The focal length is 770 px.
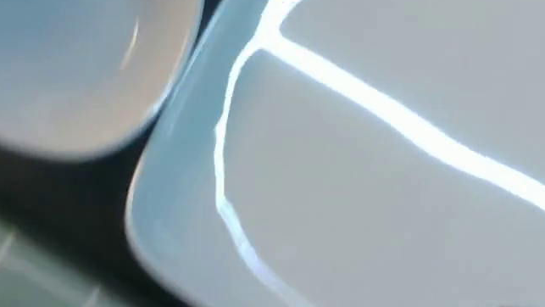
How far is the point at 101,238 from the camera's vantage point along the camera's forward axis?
0.347 metres

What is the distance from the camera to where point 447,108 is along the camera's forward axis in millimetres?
361

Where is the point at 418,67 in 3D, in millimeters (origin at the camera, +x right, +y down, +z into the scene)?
(67, -40, 362)

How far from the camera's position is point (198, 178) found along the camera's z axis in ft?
1.120

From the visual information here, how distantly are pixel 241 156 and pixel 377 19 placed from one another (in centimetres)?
9.0

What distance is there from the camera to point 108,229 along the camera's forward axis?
0.348m

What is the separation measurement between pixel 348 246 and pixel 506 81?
0.344ft

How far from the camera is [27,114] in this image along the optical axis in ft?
1.075

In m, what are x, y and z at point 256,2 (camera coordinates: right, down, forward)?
(-0.007, -0.068, 0.352)

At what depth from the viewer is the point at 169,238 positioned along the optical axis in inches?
13.05

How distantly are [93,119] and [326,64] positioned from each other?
0.110 meters

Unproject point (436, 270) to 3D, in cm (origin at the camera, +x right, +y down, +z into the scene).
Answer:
(7.3, 5.3, 35.1)

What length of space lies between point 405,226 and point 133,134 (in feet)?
0.426

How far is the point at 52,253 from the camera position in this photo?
35.0cm

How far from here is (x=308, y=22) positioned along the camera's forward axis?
1.174ft

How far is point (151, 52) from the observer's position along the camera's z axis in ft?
1.096

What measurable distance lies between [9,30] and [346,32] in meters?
0.155

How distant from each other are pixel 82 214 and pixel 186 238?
0.052 metres
